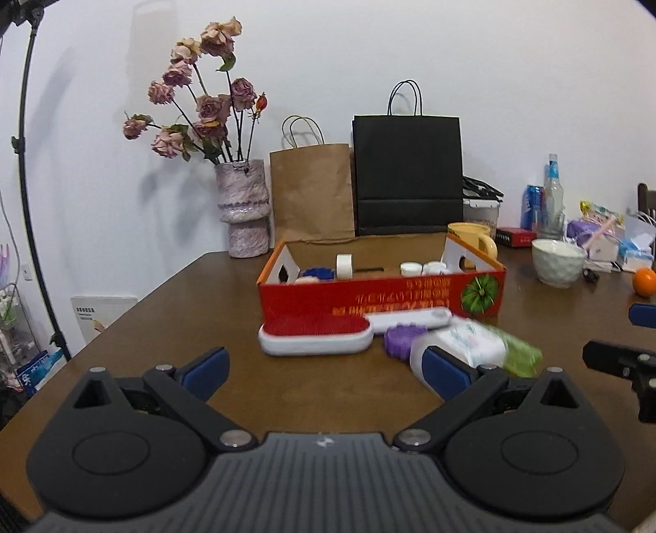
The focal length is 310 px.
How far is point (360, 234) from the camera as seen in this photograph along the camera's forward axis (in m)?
0.71

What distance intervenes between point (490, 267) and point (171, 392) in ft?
1.43

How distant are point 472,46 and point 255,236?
812 millimetres

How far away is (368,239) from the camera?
58.4 centimetres

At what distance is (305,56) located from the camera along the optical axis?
2.190 feet

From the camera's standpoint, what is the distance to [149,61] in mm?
676

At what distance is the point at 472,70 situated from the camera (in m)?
0.64

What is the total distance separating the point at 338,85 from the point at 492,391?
2.654 ft

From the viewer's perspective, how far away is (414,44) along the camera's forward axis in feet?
2.07

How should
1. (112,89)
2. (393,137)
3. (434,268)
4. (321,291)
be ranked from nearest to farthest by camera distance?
(321,291)
(434,268)
(393,137)
(112,89)

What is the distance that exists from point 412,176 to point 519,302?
1.235 ft

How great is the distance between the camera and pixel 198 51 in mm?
515

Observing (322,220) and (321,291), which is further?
(322,220)

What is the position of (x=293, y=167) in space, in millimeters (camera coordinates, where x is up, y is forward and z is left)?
(266, 731, 82)

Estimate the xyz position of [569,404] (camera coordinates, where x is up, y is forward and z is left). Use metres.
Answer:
(-0.040, 0.064, -0.074)

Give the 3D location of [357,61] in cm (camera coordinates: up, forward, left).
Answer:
(55.7, 66.4, -8.2)

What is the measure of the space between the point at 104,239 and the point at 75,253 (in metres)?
0.21

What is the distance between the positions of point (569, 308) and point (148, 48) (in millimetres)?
1272

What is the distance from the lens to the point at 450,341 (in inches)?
10.53

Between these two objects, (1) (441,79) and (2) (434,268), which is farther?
(1) (441,79)

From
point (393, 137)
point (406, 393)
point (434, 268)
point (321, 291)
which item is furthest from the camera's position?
point (393, 137)

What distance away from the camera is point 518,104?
2.144 feet

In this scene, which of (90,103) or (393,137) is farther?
(90,103)
